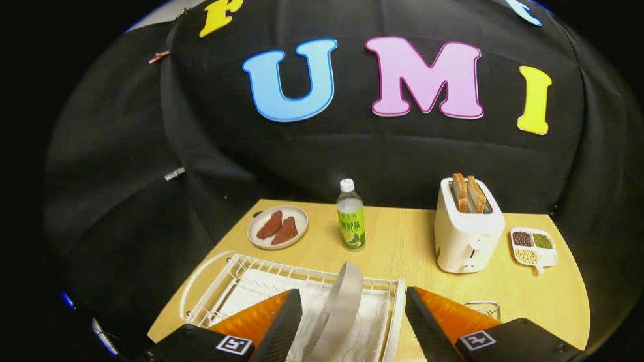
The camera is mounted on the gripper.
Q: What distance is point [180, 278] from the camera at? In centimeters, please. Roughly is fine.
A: 70
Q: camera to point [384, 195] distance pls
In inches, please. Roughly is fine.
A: 28
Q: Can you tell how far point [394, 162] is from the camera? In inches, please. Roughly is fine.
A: 25
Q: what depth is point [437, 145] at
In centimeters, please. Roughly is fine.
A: 57
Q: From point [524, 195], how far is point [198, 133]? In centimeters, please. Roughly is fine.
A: 132
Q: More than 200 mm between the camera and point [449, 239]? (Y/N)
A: Y.
